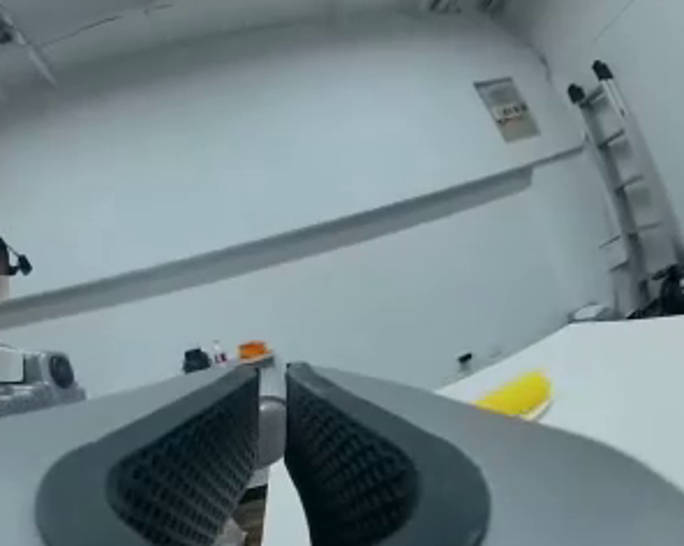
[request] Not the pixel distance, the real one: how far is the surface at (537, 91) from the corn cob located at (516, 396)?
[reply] 326 cm
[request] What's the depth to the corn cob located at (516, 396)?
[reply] 59 cm
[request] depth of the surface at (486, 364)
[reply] 242 cm
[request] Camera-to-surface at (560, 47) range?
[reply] 265 cm
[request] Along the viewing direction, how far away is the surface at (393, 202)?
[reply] 229 cm
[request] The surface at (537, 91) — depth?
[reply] 283 cm
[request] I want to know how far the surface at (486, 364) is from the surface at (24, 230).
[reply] 317 cm
